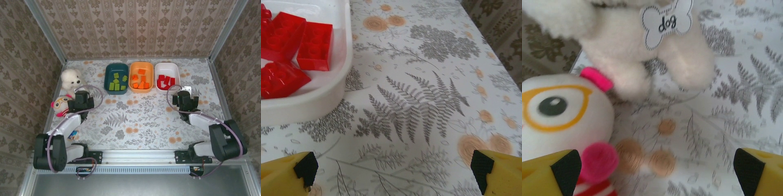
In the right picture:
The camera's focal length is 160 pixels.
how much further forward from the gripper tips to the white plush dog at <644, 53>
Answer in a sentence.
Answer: Along the tool axis, the white plush dog at <644, 53> sits beyond the tool tip by 90 mm.
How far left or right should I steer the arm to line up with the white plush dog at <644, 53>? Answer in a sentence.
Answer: The off-center distance of the white plush dog at <644, 53> from the gripper centerline is 11 mm to the left.
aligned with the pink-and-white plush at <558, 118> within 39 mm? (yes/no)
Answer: no
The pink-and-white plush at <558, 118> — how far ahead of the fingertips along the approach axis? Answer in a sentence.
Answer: Projected onto the approach axis, the distance from the fingertips to the pink-and-white plush at <558, 118> comes to 40 mm.
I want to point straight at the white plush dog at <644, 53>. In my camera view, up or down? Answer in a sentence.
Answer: To be aimed dead at the white plush dog at <644, 53>, I should move in my camera view up.
